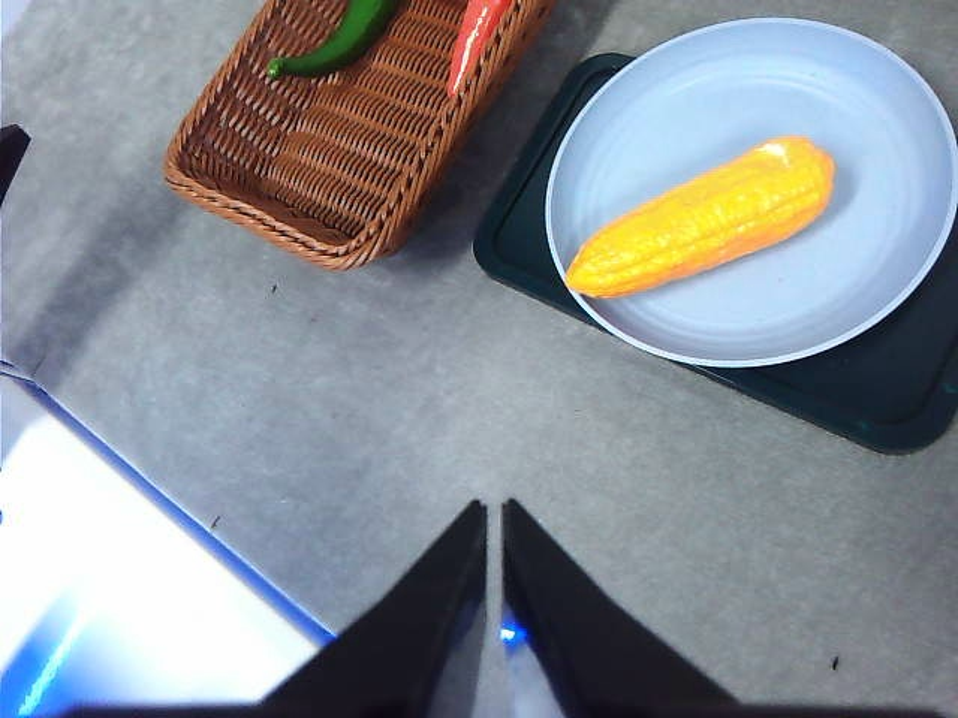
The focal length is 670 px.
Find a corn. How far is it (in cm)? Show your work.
Pixel: (702, 220)
Edges: (576, 291), (832, 161)
Apparent size = √((832 - 576)² + (291 - 161)²) = 287 px
Physical size ≈ 13.5 cm
Depth = focal length × physical size / apparent size = 670 × 13.5 / 287 = 31.5 cm
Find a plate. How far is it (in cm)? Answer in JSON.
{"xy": [898, 269], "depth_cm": 31.7}
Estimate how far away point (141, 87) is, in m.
0.587
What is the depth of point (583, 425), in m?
0.364
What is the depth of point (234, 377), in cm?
45.4
